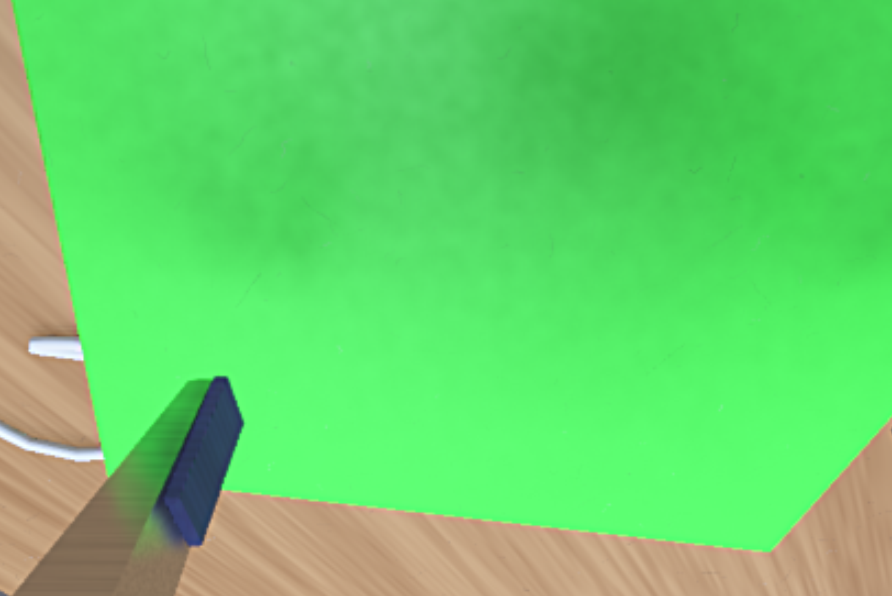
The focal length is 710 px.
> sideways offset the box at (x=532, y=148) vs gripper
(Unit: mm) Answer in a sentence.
The lateral move that lines the hand up with the box is 5 millimetres to the left.
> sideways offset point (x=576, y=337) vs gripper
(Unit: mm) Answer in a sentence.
The lateral move that lines the hand up with point (x=576, y=337) is 3 millimetres to the right.
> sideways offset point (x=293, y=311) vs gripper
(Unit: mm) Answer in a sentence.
The lateral move that lines the hand up with point (x=293, y=311) is 42 millimetres to the left.
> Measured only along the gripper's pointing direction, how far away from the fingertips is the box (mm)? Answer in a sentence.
Measured along the approach axis, the fingertips are short of the box by 24 millimetres.
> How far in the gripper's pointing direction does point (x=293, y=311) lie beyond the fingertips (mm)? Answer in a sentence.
Along the tool axis, point (x=293, y=311) sits beyond the tool tip by 23 millimetres.
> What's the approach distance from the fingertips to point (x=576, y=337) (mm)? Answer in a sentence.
The forward offset of point (x=576, y=337) from the gripper's fingertips along the gripper's pointing direction is 24 millimetres.
